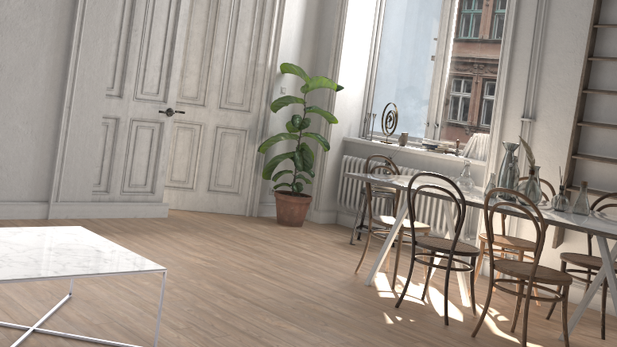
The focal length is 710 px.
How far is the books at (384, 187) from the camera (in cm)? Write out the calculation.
Edges: (370, 186), (395, 190)
Physical size ~ 23.9 cm
Size in the image = sqrt((395 - 370)**2 + (190 - 186)**2) = 25 px
Distance from the camera = focal length * physical size / size in the image = 710 * 23.9 / 25 = 678.8 cm
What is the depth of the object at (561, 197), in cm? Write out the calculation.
Edges: (559, 166), (564, 211)
Physical size ~ 29.1 cm
Size in the image = sqrt((564 - 559)**2 + (211 - 166)**2) = 45 px
Distance from the camera = focal length * physical size / size in the image = 710 * 29.1 / 45 = 459.1 cm
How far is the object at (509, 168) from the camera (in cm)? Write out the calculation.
Edges: (513, 143), (507, 188)
Physical size ~ 32.5 cm
Size in the image = sqrt((513 - 507)**2 + (188 - 143)**2) = 45 px
Distance from the camera = focal length * physical size / size in the image = 710 * 32.5 / 45 = 512.8 cm
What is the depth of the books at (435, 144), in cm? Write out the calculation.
Edges: (421, 143), (448, 146)
Physical size ~ 26.4 cm
Size in the image = sqrt((448 - 421)**2 + (146 - 143)**2) = 27 px
Distance from the camera = focal length * physical size / size in the image = 710 * 26.4 / 27 = 694.2 cm
